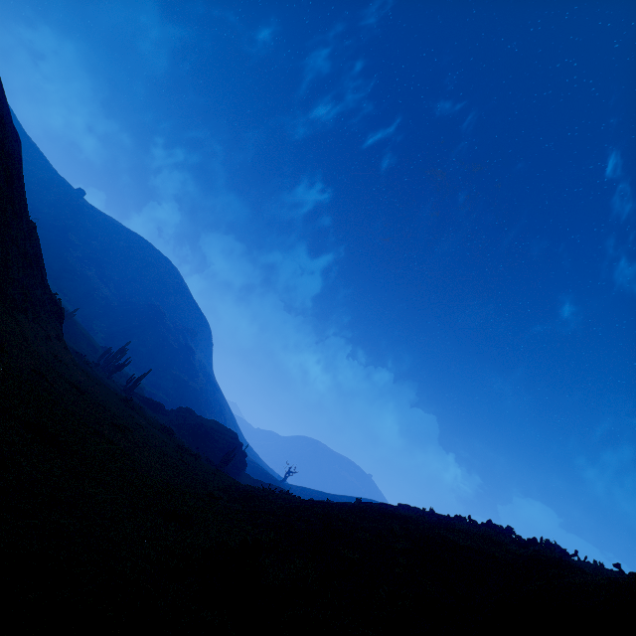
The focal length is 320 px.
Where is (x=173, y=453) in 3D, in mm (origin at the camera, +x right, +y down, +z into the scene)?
(-7446, 6985, 16375)

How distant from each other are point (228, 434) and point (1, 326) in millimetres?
42805

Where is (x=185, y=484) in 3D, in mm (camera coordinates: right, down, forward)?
(-4400, 5521, 10547)

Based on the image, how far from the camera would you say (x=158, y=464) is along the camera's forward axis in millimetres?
11062

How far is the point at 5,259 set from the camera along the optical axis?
13.7 meters

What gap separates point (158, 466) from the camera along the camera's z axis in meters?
10.6

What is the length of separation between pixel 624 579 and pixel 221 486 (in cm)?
1675

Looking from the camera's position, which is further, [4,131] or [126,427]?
[4,131]

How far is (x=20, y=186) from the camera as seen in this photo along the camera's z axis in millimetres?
16281

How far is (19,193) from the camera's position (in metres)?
16.0

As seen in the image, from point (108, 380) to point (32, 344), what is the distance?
2867 cm

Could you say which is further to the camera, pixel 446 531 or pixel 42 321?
pixel 42 321

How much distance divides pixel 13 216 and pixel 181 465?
1420 centimetres

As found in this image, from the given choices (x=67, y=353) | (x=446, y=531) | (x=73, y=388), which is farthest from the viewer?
(x=67, y=353)

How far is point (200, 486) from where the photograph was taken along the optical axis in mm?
12617

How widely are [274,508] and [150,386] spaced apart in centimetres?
7534

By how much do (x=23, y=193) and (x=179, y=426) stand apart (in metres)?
37.0

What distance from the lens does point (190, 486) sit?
1093 centimetres

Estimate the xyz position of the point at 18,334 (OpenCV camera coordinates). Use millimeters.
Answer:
(-11277, 617, 11969)

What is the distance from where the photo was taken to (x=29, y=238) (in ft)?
57.4

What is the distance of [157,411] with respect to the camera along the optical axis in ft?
152

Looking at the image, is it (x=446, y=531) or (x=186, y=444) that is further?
(x=186, y=444)

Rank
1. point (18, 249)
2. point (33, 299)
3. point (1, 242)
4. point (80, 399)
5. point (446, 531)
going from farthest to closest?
point (33, 299) > point (18, 249) > point (1, 242) > point (80, 399) > point (446, 531)
